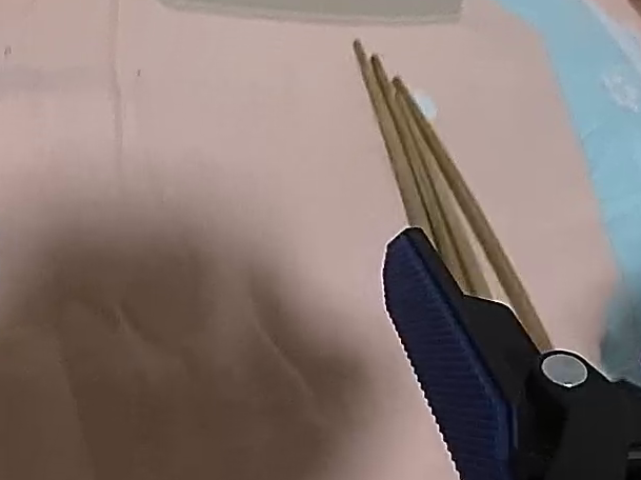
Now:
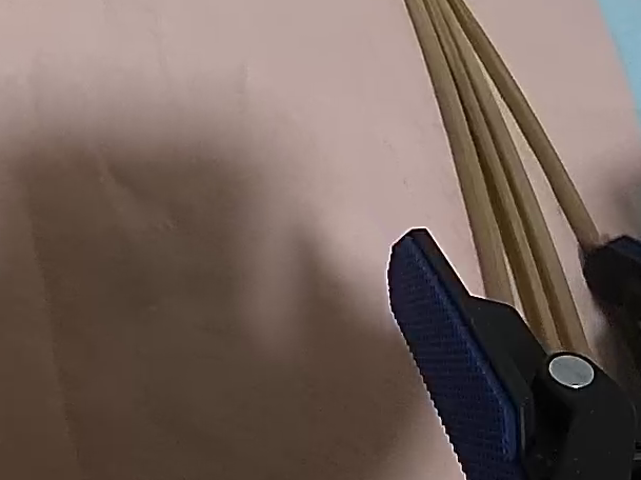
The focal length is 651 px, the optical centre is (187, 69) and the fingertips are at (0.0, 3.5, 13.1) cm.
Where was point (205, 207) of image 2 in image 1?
[211, 350]
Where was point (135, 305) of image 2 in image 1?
[155, 432]
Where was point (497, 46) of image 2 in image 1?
[468, 183]
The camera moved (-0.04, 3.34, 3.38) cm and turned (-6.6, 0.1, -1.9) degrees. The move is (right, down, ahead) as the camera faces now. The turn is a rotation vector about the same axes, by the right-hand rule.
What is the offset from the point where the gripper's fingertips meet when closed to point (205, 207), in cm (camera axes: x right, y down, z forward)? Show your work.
Same point in image 1: (211, 350)
Lens distortion: too large to triangulate
Depth ≈ 18.6 cm
Right of the camera = (x - centre x) × depth / focal length = (205 - 187) × 18.6 / 651 = 0.5 cm
Down from the camera = (y - centre y) × depth / focal length = (207 - 69) × 18.6 / 651 = 3.9 cm
From the fingertips = (right, down, depth) - fingertips = (0.5, 3.9, 18.6) - (0.0, 3.5, 13.1) = (0.5, 0.4, 5.5) cm
Between the fingers? no
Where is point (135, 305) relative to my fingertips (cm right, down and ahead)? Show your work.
Same point in image 1: (155, 432)
Lens distortion: too large to triangulate
Depth ≈ 16.2 cm
Right of the camera ≈ -1.4 cm
Down from the camera ≈ 6.2 cm
From the fingertips = (right, down, depth) - fingertips = (-1.4, 6.2, 16.2) - (0.0, 3.5, 13.1) = (-1.4, 2.7, 3.1) cm
Between the fingers? no
